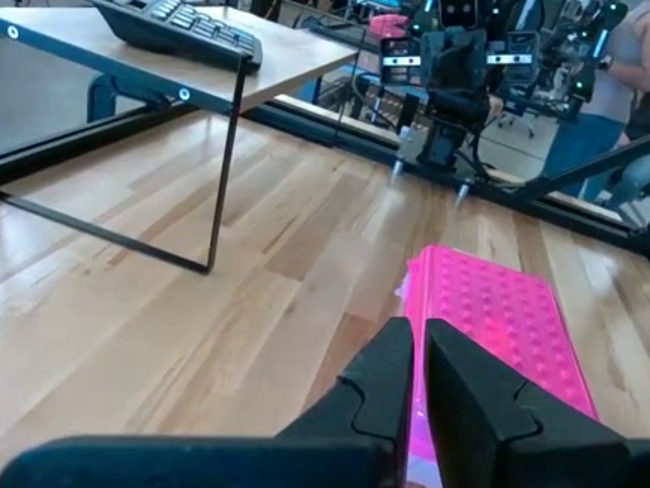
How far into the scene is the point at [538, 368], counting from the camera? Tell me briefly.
It's roughly 30.6 cm from the lens.

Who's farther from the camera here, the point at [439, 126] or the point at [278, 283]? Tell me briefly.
Probably the point at [439, 126].

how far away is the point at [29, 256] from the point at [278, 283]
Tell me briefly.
Roughly 18.9 cm.

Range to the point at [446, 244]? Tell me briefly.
58.5 cm, roughly.

